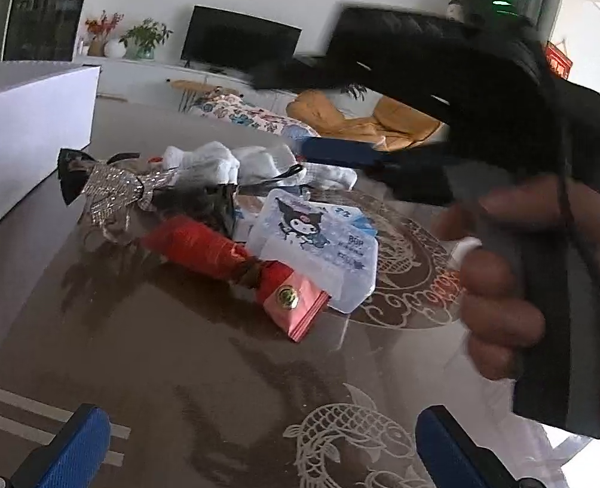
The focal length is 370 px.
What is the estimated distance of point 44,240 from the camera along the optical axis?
218 mm

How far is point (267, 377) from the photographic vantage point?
18.7 cm

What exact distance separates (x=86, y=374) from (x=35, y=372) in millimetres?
27

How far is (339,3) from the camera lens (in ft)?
8.570

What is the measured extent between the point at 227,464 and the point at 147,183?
182mm

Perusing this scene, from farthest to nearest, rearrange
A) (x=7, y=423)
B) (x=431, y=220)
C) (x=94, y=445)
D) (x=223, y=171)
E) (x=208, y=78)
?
(x=208, y=78) > (x=431, y=220) > (x=223, y=171) > (x=7, y=423) > (x=94, y=445)

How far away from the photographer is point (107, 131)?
0.459 m

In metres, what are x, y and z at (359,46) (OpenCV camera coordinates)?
(0.028, -0.087, 0.144)

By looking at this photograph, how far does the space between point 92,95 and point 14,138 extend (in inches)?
5.66

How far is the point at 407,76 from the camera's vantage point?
0.147 m

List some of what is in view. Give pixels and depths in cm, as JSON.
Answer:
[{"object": "red folded umbrella", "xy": [209, 250], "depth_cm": 22.6}, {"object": "table", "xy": [161, 366], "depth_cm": 16.8}, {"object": "tissue pack", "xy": [317, 247], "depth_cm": 24.6}, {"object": "sequinned bow", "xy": [107, 187], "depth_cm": 20.2}]

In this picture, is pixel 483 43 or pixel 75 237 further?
pixel 75 237

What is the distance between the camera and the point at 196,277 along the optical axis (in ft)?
0.793

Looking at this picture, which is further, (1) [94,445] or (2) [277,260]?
(2) [277,260]

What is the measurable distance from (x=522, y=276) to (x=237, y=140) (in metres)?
0.523

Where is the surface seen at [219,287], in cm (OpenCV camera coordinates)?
(-5.3, 2.9, 24.0)

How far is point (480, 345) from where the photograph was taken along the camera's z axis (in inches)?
5.37

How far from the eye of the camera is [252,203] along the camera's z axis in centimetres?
31.3
